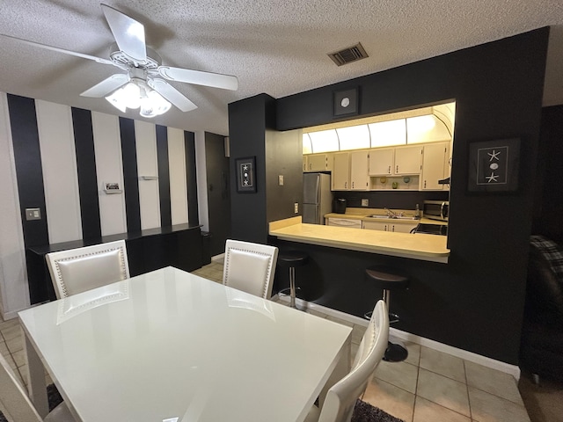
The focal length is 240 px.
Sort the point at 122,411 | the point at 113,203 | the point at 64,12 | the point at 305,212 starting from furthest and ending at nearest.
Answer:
the point at 305,212, the point at 113,203, the point at 64,12, the point at 122,411

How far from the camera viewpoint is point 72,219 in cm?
309

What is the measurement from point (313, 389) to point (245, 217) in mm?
2321

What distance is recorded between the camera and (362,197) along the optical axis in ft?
16.2

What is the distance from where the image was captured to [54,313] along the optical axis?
1.29 meters

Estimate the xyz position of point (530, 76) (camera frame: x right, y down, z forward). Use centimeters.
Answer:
(169, -92, 163)

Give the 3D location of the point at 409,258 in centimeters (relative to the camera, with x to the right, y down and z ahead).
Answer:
(116, 43, 218)

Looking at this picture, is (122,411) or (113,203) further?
(113,203)

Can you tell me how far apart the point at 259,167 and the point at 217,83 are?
1239mm

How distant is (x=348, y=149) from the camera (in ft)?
14.6

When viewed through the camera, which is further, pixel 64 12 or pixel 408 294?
pixel 408 294

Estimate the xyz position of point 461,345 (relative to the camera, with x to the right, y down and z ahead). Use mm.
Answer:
(1498, 1117, 1999)

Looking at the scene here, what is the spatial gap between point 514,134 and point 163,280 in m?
2.72

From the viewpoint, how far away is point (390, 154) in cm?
430

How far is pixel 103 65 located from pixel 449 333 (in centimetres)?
368

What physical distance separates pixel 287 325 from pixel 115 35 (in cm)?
169

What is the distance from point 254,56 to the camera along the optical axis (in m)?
1.90

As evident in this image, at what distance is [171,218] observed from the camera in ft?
13.8

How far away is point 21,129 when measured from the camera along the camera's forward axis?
105 inches

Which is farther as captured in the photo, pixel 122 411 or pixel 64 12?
pixel 64 12

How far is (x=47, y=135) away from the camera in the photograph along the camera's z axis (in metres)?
2.83

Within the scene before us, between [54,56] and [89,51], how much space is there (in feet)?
1.10

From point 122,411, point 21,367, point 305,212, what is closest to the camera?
point 122,411
